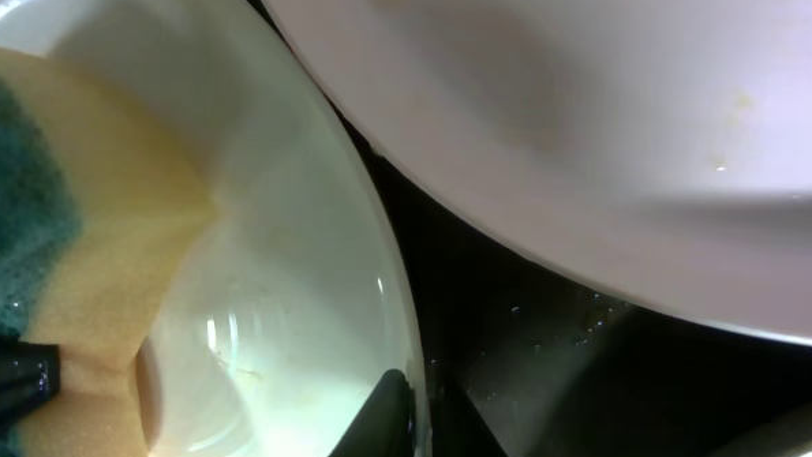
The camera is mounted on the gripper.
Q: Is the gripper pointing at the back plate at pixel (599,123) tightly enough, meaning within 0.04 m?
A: No
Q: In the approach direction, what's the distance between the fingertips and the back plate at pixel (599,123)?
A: About 0.009 m
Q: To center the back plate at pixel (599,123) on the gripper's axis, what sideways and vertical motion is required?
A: Right: 0.033 m, up: 0.055 m
